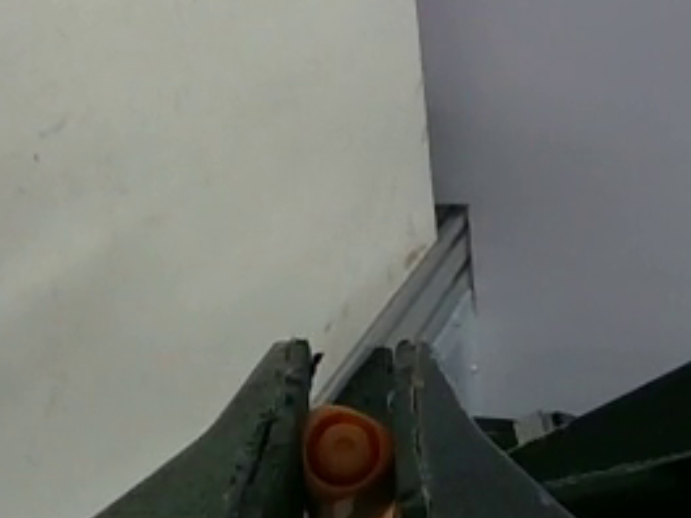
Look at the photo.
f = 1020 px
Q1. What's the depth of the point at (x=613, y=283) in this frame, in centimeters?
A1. 80 centimeters.

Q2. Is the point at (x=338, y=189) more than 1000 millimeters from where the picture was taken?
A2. No.

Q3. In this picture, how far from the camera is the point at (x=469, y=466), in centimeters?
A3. 10 centimeters.

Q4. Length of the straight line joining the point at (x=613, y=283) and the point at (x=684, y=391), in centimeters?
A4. 63 centimeters.

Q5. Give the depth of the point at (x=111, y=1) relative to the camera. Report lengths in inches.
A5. 16 inches.

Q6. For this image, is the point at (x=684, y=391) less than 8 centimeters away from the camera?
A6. No.

